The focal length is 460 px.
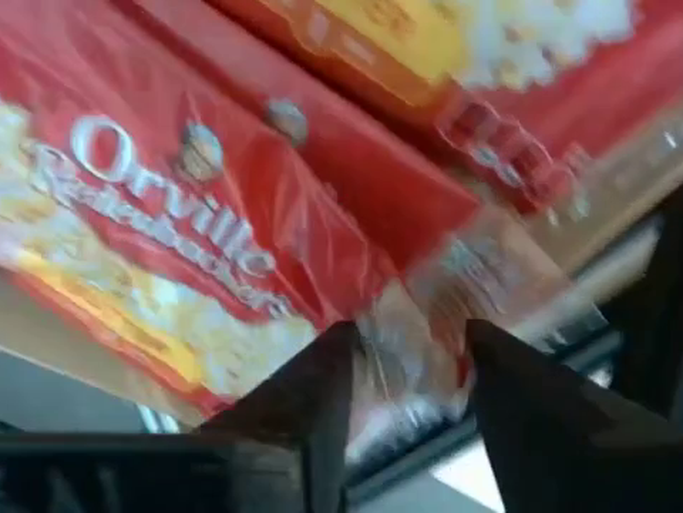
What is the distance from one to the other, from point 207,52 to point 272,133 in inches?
0.83

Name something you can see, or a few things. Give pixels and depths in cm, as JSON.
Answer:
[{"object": "red bag", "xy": [177, 214], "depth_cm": 11.9}]

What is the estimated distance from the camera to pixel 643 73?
94 mm

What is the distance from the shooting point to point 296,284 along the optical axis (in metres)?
0.12

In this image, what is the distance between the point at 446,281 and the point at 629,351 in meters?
0.06

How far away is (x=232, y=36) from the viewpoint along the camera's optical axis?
95 mm

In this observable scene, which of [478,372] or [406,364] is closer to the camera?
[478,372]

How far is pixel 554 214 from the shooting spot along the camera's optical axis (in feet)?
0.38

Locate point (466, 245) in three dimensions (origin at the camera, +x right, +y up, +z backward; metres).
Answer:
(0.031, 0.003, -0.114)

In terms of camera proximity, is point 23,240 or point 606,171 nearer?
point 606,171

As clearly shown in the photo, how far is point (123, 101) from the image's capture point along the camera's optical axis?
104mm

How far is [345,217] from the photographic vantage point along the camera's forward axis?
0.11 m

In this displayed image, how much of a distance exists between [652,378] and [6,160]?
0.17 meters

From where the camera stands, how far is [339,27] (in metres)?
0.09

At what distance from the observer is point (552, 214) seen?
114mm

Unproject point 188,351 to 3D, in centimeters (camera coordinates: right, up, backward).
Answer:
(-4.8, -3.0, -14.6)

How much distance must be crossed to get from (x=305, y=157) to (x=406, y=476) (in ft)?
0.52

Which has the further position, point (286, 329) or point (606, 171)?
point (286, 329)
